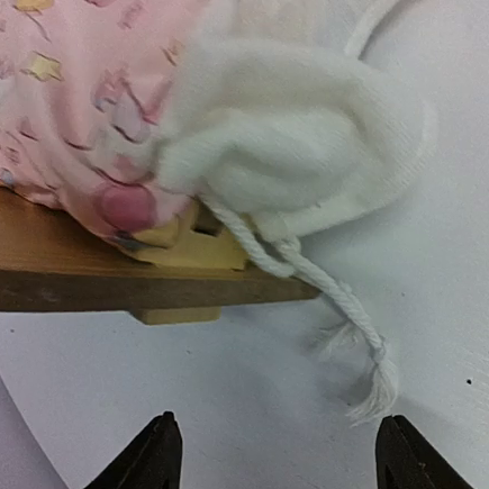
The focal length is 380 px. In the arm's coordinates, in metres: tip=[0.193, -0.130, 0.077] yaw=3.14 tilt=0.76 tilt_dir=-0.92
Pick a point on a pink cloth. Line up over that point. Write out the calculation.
Pink cloth: pixel (66, 66)
Where the gripper would land: (373, 378)
Error right in the picture ≈ -0.043 m
Error up in the picture ≈ 0.100 m
Picture right, in the arm's axes = (cos(yaw), sin(yaw)) = (cos(3.14), sin(3.14)) = (-1.000, 0.002)
Picture up, in the arm's axes = (-sin(yaw), cos(yaw)) = (-0.002, -1.000)
Move = error right * picture right + error up * picture up = -0.043 * (-1.000, 0.002) + 0.100 * (-0.002, -1.000) = (0.043, -0.100) m
Goal = tip + move = (0.193, -0.130) + (0.043, -0.100) = (0.236, -0.230) m
Distance to move = sqrt(0.043^2 + (-0.100)^2) = 0.109 m
Lined up already (within 0.02 m)? 0.109 >= 0.02, so no
